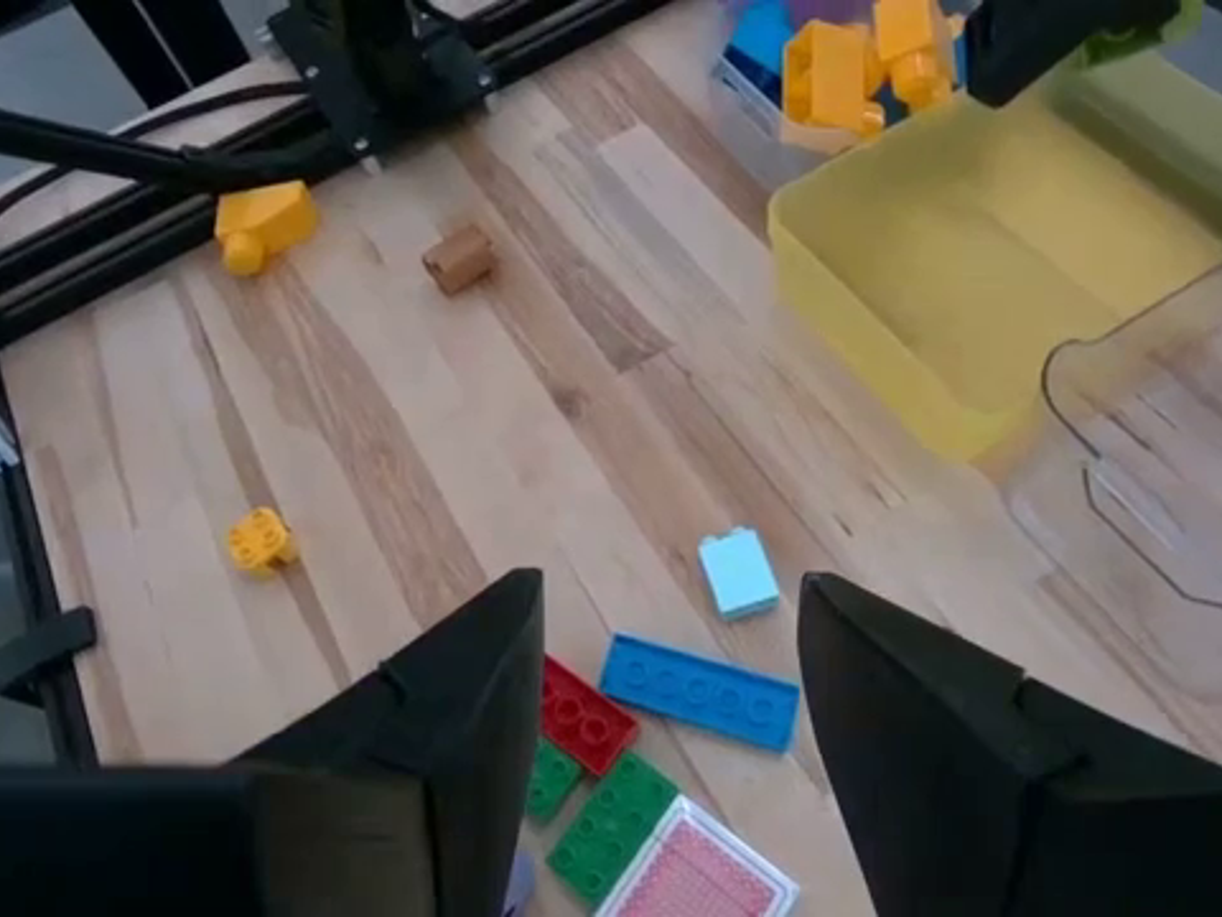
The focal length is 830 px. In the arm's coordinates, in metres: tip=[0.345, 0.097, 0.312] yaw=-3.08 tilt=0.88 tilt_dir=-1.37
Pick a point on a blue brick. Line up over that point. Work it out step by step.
Blue brick: at (673, 683)
Going straight down, the gripper lands at: (731, 830)
Gap right in the picture ≈ -0.025 m
Gap up in the picture ≈ 0.069 m
Picture right, in the arm's axes = (cos(yaw), sin(yaw)) = (cos(-3.08), sin(-3.08)) = (-0.998, -0.062)
Picture up, in the arm's axes = (-sin(yaw), cos(yaw)) = (0.062, -0.998)
Move = gap right * picture right + gap up * picture up = -0.025 * (-0.998, -0.062) + 0.069 * (0.062, -0.998) = (0.029, -0.067) m
Target = tip + move = (0.345, 0.097) + (0.029, -0.067) = (0.374, 0.030) m
Distance to move = sqrt(0.029^2 + (-0.067)^2) = 0.073 m
Already lined up (within 0.02 m)? 0.073 >= 0.02, so no
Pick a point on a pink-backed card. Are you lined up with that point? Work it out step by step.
Pink-backed card: at (693, 877)
Going straight down, the gripper lands at: (731, 830)
Gap right in the picture ≈ -0.018 m
Gap up in the picture ≈ -0.019 m
Picture right, in the arm's axes = (cos(yaw), sin(yaw)) = (cos(-3.08), sin(-3.08)) = (-0.998, -0.062)
Picture up, in the arm's axes = (-sin(yaw), cos(yaw)) = (0.062, -0.998)
Move = gap right * picture right + gap up * picture up = -0.018 * (-0.998, -0.062) + (-0.019) * (0.062, -0.998) = (0.017, 0.020) m
Target = tip + move = (0.345, 0.097) + (0.017, 0.020) = (0.362, 0.117) m
Distance to move = sqrt(0.017^2 + 0.020^2) = 0.026 m
Lined up (within 0.02 m)? 0.026 >= 0.02, so no
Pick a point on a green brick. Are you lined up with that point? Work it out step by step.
Green brick: at (614, 824)
Going straight down, the gripper lands at: (731, 830)
Gap right in the picture ≈ -0.054 m
Gap up in the picture ≈ 0.003 m
Picture right, in the arm's axes = (cos(yaw), sin(yaw)) = (cos(-3.08), sin(-3.08)) = (-0.998, -0.062)
Picture up, in the arm's axes = (-sin(yaw), cos(yaw)) = (0.062, -0.998)
Move = gap right * picture right + gap up * picture up = -0.054 * (-0.998, -0.062) + 0.003 * (0.062, -0.998) = (0.054, 0.000) m
Target = tip + move = (0.345, 0.097) + (0.054, 0.000) = (0.399, 0.097) m
Distance to move = sqrt(0.054^2 + 0.000^2) = 0.054 m
Lined up (within 0.02 m)? 0.054 >= 0.02, so no
